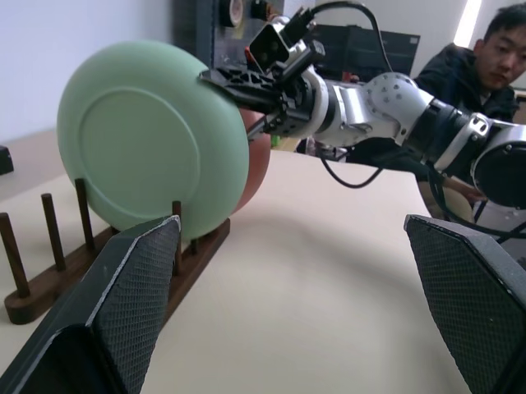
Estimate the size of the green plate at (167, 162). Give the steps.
True size ≈ 17.2 cm
Edges: (88, 58), (216, 226)
Size in pixels = sqrt((216 - 88)^2 + (226 - 58)^2) = 211 px
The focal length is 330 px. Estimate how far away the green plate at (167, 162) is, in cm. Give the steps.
Distance from the camera = focal length * true size / size in pixels = 330 * 17.2 / 211 = 26.9 cm
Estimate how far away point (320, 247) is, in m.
0.39
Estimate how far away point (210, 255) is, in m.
0.35
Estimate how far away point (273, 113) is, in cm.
30.3
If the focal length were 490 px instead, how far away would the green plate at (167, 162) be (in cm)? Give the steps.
Distance from the camera = focal length * true size / size in pixels = 490 * 17.2 / 211 = 39.9 cm
